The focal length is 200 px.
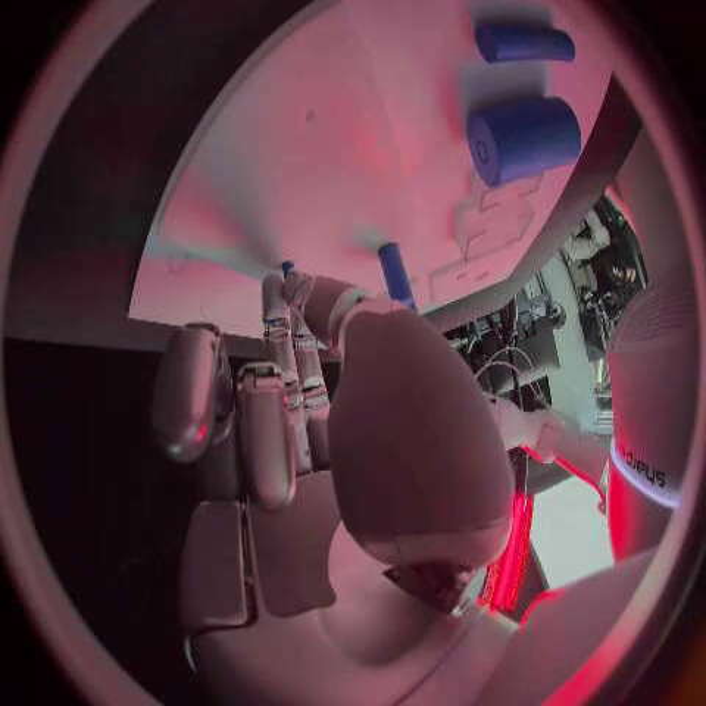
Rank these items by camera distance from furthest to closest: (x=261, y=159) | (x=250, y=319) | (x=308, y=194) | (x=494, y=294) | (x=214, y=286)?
(x=494, y=294) > (x=250, y=319) > (x=214, y=286) > (x=308, y=194) > (x=261, y=159)

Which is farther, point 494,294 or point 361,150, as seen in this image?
point 494,294

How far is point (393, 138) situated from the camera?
7.4cm

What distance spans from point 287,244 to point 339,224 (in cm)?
3.6

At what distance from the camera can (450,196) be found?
11.3 cm

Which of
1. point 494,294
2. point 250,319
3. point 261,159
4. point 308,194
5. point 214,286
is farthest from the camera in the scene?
point 494,294

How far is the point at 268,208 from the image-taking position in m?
0.091

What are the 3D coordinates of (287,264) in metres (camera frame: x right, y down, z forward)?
(-0.042, -0.049, 0.129)

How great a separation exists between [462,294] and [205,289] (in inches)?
15.00

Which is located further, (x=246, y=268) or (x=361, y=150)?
(x=246, y=268)

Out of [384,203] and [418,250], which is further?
[418,250]

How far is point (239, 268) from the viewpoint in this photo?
124mm

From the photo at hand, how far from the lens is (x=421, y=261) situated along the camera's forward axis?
186 millimetres

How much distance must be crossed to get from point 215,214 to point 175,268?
0.048 metres

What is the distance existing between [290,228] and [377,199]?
5.5 cm

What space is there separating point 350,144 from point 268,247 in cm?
7.3

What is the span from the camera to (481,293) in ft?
1.164

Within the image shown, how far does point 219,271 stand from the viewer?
0.387 ft

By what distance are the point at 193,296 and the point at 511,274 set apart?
1.547 ft

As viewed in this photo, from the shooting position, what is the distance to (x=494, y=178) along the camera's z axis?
67mm

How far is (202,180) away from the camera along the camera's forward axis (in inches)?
2.45

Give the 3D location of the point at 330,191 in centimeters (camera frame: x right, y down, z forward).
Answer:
(-1.0, -7.0, 9.5)

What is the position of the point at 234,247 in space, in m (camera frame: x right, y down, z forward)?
(-0.071, -0.052, 0.106)
